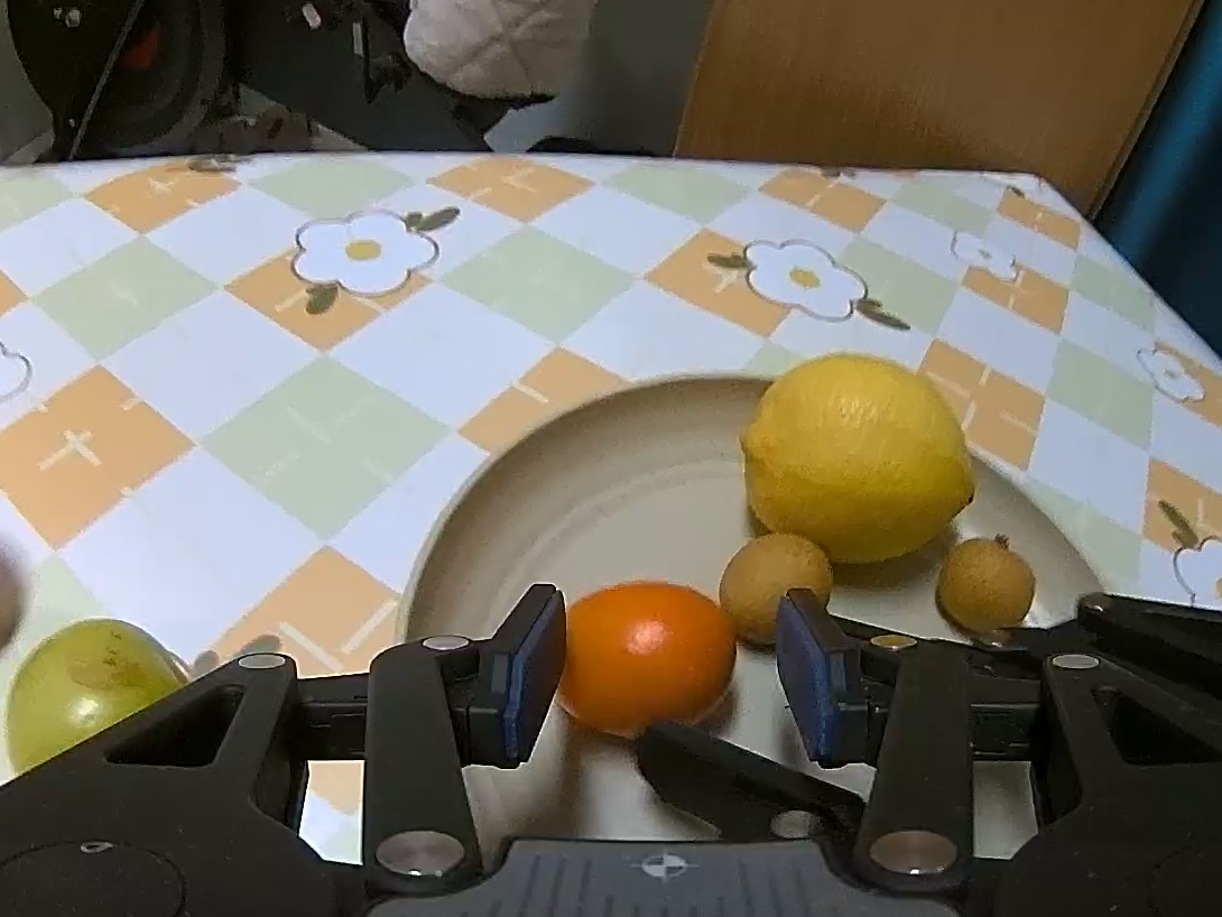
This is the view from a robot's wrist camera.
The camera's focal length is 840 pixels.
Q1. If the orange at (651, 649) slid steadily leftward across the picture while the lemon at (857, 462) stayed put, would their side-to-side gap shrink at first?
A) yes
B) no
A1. B)

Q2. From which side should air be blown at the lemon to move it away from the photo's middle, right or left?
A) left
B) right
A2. A)

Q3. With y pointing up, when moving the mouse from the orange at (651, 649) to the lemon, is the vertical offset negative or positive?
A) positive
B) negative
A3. A)

